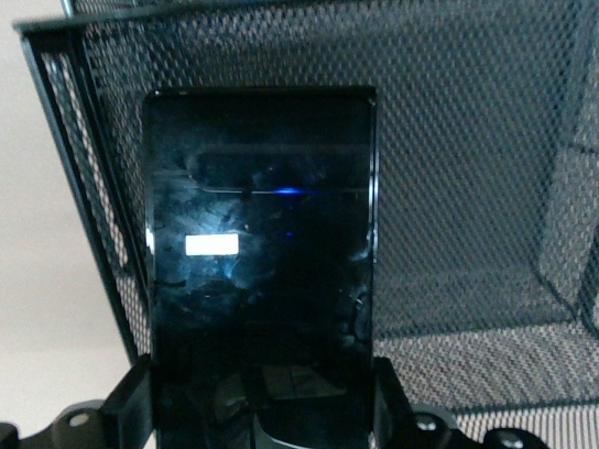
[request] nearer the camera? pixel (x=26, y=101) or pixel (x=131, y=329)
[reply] pixel (x=131, y=329)
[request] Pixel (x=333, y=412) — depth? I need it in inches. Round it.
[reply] 5
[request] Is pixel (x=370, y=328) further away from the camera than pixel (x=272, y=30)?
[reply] nope
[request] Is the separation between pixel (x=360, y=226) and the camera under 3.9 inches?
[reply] nope
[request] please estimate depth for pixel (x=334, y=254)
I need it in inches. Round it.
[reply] 5
